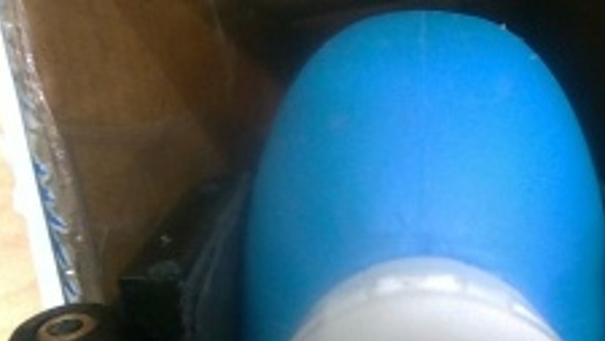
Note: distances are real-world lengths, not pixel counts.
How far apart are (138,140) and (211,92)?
0.118 feet

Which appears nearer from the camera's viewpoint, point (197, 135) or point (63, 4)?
point (63, 4)

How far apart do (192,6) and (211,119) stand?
0.084 ft

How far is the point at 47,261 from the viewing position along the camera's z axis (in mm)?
291

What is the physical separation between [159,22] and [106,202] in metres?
0.04

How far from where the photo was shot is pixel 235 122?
143mm

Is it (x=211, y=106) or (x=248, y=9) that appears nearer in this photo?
(x=211, y=106)

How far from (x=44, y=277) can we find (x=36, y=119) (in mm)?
231

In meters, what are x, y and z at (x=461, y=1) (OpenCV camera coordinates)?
(0.059, -0.063, 0.211)

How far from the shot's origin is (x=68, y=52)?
9.1 cm

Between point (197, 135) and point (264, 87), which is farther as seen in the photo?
point (264, 87)

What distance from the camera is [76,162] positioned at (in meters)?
0.09

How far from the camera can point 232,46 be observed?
0.508 feet

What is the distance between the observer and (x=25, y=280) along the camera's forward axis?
296mm

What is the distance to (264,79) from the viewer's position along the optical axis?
17.5cm

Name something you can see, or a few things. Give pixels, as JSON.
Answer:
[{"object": "blue bottle", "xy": [431, 200]}]

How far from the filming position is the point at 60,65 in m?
0.09

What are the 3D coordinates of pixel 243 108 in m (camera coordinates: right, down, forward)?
(-0.015, -0.016, 0.152)
